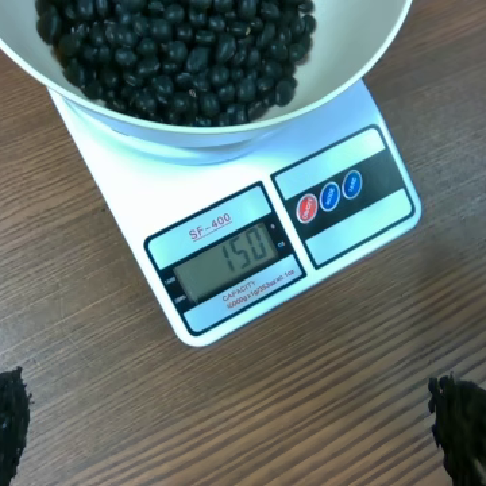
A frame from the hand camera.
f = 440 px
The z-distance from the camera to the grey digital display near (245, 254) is 0.23 m.
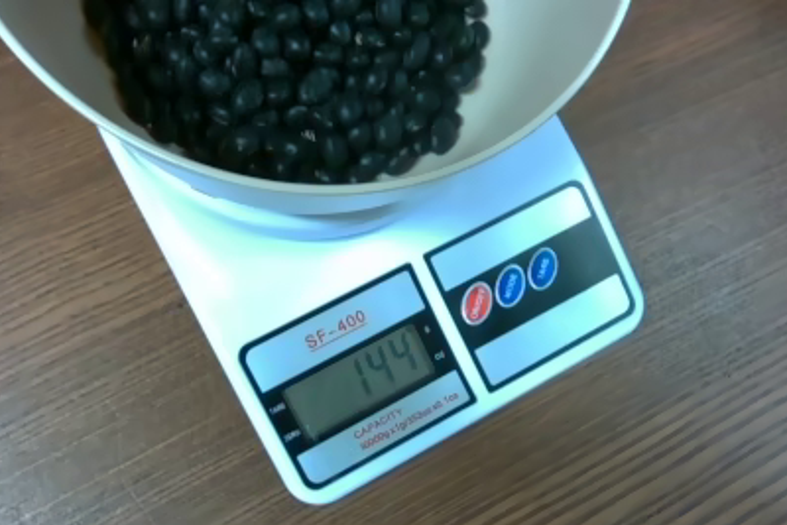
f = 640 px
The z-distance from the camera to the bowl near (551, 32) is 0.18 m.
